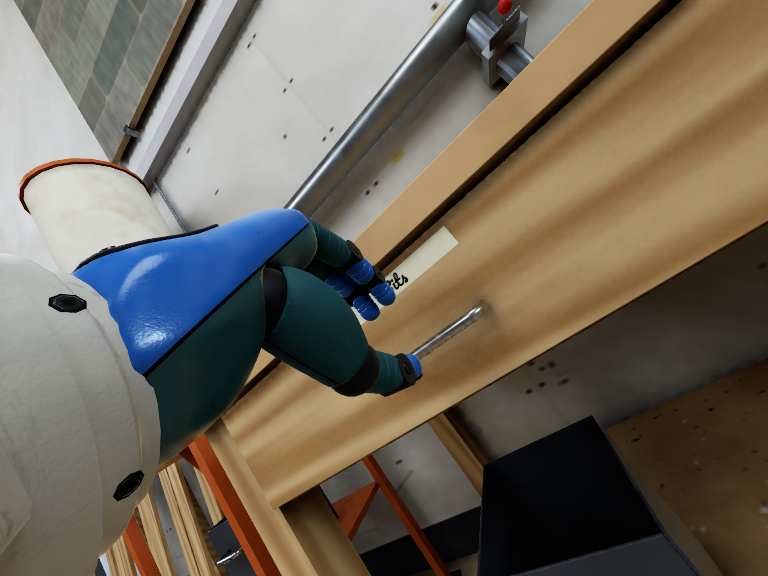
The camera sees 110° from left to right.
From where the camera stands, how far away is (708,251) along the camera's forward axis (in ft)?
0.619

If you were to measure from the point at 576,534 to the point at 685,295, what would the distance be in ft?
2.163

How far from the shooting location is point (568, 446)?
51.6 cm

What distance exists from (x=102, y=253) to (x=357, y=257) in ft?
0.382

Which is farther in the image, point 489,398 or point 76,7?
point 76,7

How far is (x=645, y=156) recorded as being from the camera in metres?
0.197

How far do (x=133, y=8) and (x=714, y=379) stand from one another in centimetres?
282.9

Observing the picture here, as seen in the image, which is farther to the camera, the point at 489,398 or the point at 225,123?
the point at 225,123

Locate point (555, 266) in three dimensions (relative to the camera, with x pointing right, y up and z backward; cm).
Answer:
(14.2, 1.8, -22.4)

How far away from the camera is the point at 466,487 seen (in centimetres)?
99.3

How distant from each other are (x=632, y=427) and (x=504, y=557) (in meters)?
0.575

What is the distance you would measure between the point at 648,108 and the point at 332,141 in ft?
3.529

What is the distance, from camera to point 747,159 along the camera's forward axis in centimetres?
17.8

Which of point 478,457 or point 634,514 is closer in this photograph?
point 634,514

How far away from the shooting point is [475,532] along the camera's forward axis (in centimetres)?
99.4

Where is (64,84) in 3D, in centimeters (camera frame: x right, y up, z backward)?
(-202.1, 128.7, -171.2)

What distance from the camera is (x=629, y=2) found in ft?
0.601

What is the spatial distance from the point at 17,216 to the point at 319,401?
11.894 ft

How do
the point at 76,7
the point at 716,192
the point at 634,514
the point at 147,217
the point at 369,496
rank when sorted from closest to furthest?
the point at 716,192, the point at 634,514, the point at 369,496, the point at 147,217, the point at 76,7

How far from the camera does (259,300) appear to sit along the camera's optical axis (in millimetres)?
73

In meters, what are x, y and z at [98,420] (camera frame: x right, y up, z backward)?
(-0.041, -0.019, -0.039)

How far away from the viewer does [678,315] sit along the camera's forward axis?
28.76 inches

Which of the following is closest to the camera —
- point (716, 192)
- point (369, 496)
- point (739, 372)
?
point (716, 192)
